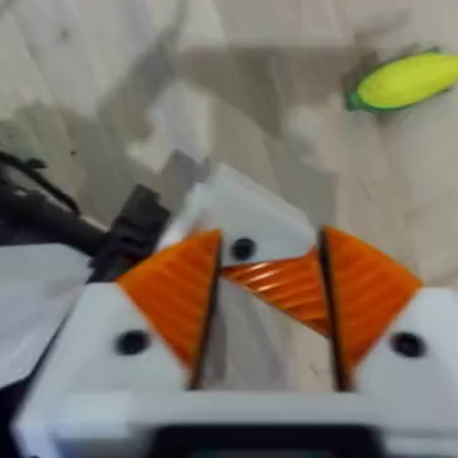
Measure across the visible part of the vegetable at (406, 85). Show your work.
True size ≈ 3.5 cm
Opposite edges: (397, 59), (413, 105)
Size in pixels = √((413 - 397)² + (105 - 59)²) = 49 px
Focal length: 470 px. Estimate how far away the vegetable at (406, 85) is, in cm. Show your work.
Depth = focal length × true size / size in pixels = 470 × 3.5 / 49 = 33.6 cm
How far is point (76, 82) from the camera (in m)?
0.350
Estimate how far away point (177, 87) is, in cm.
35.6
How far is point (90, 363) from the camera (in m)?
0.116
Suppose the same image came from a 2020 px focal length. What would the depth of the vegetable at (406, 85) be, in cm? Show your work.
Depth = focal length × true size / size in pixels = 2020 × 3.5 / 49 = 144.3 cm
